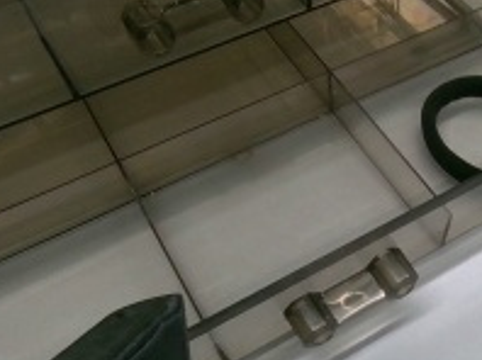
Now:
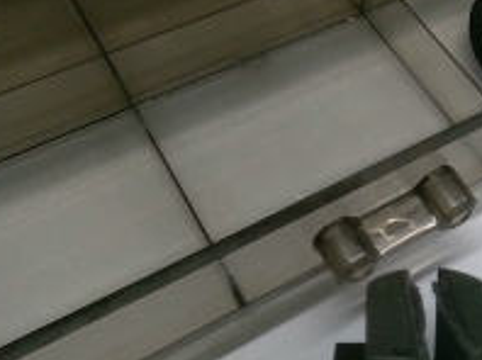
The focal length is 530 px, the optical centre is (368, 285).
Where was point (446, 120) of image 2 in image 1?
[401, 202]
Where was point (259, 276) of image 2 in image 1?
[241, 341]
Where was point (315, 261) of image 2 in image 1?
[286, 327]
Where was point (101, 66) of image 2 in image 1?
[113, 170]
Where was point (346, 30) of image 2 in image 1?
[319, 125]
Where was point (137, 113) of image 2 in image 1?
[141, 203]
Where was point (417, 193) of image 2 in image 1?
[369, 271]
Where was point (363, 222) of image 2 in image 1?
[325, 296]
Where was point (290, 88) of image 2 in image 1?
[271, 177]
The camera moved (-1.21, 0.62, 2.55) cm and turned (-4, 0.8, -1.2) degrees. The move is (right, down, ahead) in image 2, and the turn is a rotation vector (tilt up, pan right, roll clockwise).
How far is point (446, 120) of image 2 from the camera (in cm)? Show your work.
In image 1: (401, 202)
Lens distortion: small
With the camera's turn undone = (401, 202) rotated by (4, -0.8, 1.2) degrees = (396, 164)
Parallax in x = 396 - 446 = -50 px
Pixels from centre = 396 - 368 = 28 px
Depth = (focal length * move right - pixels from centre * move ahead) / parallax = (530 * (-1.21) - 28 * 2.55) / (-50) = (-641.3 - 71.4) / (-50) = -712.7 / (-50) = 14.3 cm
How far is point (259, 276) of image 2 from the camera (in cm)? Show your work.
In image 1: (241, 341)
Lens distortion: small
With the camera's turn undone = (241, 341) rotated by (4, -0.8, 1.2) degrees = (233, 301)
Parallax in x = 233 - 259 = -26 px
Pixels from centre = 233 - 368 = -135 px
Depth = (focal length * move right - pixels from centre * move ahead) / parallax = (530 * (-1.21) - (-135) * 2.55) / (-26) = (-641.3 - (-344.25)) / (-26) = -297.05 / (-26) = 11.4 cm
